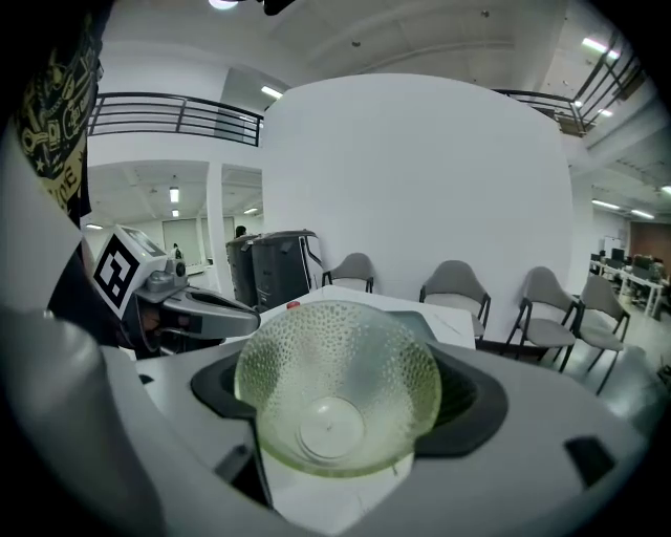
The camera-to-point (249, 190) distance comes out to 12.8ft.
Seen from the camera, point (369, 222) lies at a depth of 5.0ft.
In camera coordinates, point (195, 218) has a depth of 16.6ft.
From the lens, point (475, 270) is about 3.4ft away.
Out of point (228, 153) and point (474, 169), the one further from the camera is point (228, 153).
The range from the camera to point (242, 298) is 6.4ft.
